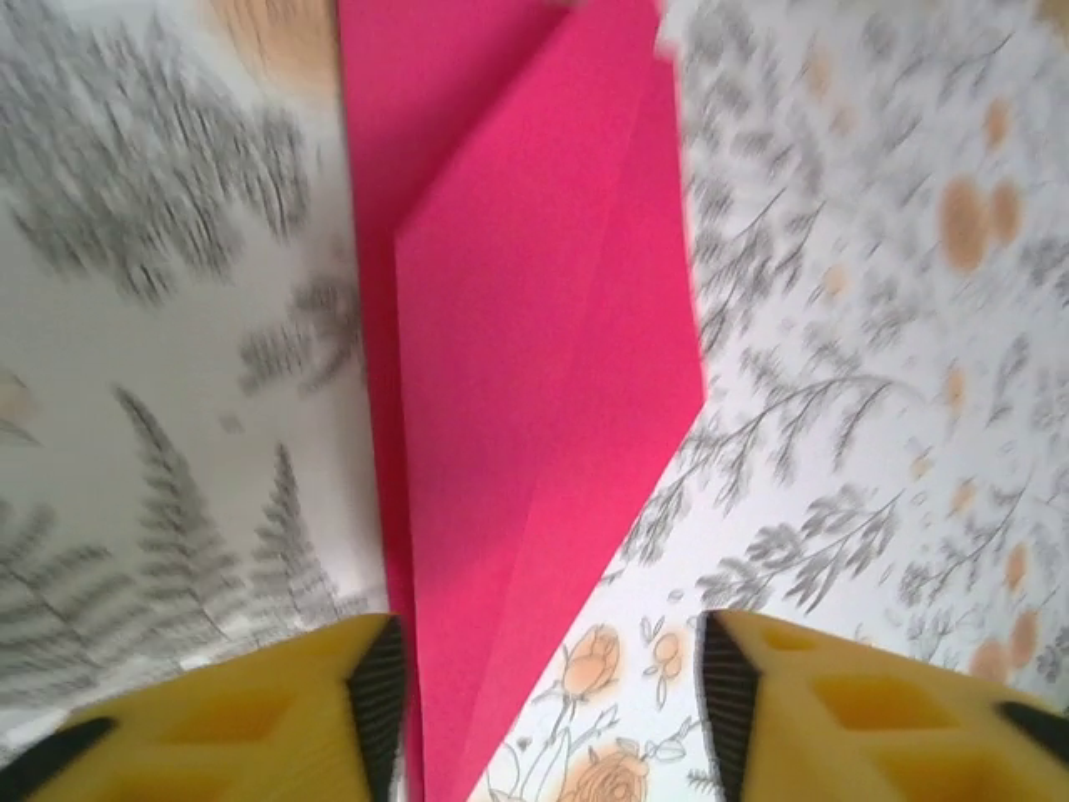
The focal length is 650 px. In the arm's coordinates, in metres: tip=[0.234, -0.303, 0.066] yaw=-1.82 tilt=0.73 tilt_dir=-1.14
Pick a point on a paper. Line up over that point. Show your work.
Paper: at (537, 368)
Where the gripper would land: (420, 570)
Offset right in the image ≈ 0.027 m
Offset up in the image ≈ 0.041 m
Image right, in the arm's axes = (cos(yaw), sin(yaw)) = (cos(-1.82), sin(-1.82)) = (-0.247, -0.969)
Image up, in the arm's axes = (-sin(yaw), cos(yaw)) = (0.969, -0.247)
Move = offset right × image right + offset up × image up = 0.027 × (-0.247, -0.969) + 0.041 × (0.969, -0.247) = (0.033, -0.036) m
Goal = tip + move = (0.234, -0.303) + (0.033, -0.036) = (0.267, -0.339) m
Length of the move = √(0.033² + (-0.036)²) = 0.049 m
Lined up to begin with (within 0.02 m)? 0.049 ≥ 0.02, so no
